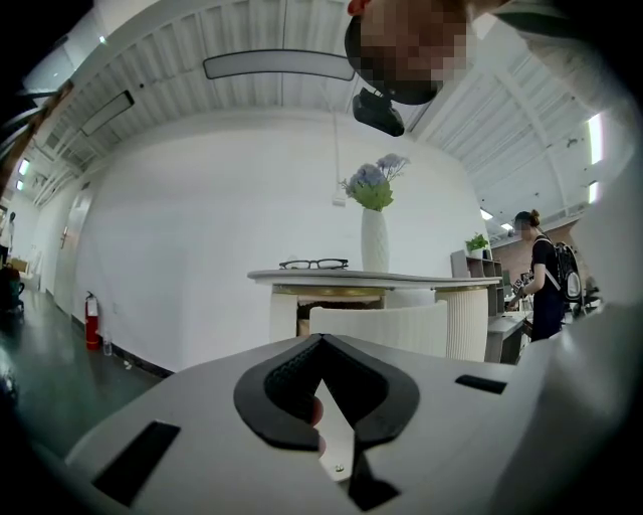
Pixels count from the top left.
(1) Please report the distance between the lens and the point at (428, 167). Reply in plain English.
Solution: I'd estimate 1336 mm.
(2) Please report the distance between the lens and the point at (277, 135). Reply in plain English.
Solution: I'd estimate 1086 mm.
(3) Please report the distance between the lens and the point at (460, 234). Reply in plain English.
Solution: I'd estimate 1197 mm.
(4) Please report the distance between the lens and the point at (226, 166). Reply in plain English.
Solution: I'd estimate 946 mm.
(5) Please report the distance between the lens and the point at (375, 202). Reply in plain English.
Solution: I'd estimate 377 mm.
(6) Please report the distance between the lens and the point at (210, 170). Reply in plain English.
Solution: I'd estimate 919 mm.
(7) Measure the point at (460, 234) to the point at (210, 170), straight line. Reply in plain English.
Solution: Somewhere around 2311 mm.
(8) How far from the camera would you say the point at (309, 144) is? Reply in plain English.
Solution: Looks like 1111 mm.
